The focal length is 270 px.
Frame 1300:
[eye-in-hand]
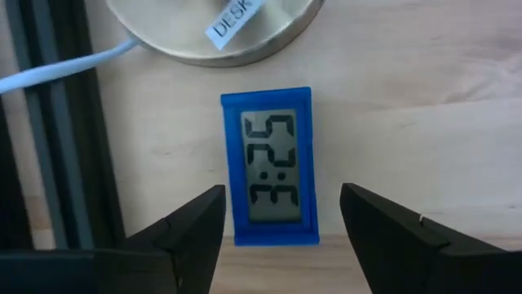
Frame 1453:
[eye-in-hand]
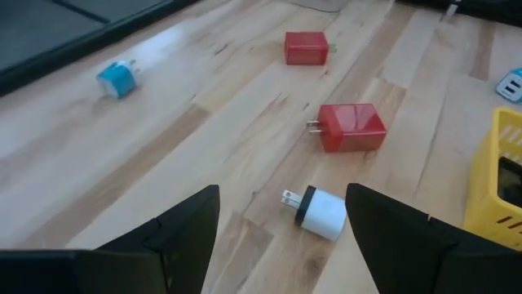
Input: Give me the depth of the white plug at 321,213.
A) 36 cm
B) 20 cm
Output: B
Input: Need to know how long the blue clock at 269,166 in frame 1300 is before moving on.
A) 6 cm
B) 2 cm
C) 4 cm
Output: A
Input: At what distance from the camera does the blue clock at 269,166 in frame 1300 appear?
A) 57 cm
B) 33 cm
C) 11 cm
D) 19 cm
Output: C
